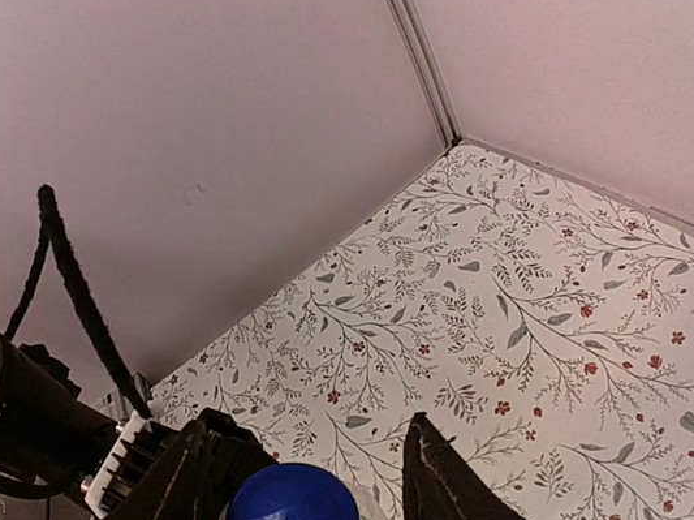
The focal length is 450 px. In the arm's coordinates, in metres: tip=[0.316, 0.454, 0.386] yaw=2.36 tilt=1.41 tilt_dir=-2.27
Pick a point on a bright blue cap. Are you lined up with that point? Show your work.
Bright blue cap: at (285, 493)
Spot straight below the gripper: below the picture
Offset right in the picture ≈ -0.005 m
Offset up in the picture ≈ -0.013 m, after correcting for the viewing angle (in raw pixels, the point is above the landing spot)
Picture right, in the arm's axes = (cos(yaw), sin(yaw)) = (cos(2.36), sin(2.36)) = (-0.710, 0.704)
Picture up, in the arm's axes = (-sin(yaw), cos(yaw)) = (-0.704, -0.710)
Move = offset right × picture right + offset up × picture up = -0.005 × (-0.710, 0.704) + (-0.013) × (-0.704, -0.710) = (0.013, 0.006) m
Target = tip + move = (0.316, 0.454) + (0.013, 0.006) = (0.329, 0.460) m
Distance to move = √(0.013² + 0.006²) = 0.014 m
Lined up (within 0.02 m)? 0.014 < 0.02, so yes
